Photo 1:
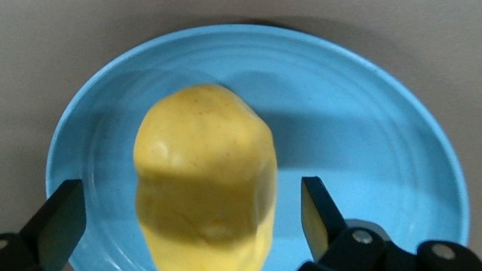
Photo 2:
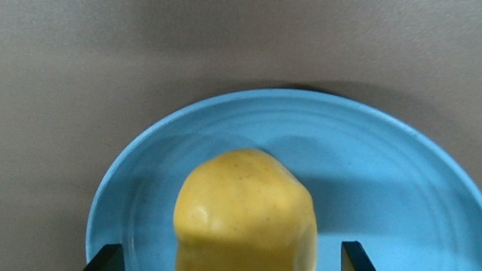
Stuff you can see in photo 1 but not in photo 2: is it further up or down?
Down.

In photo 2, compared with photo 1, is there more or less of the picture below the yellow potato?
Less.

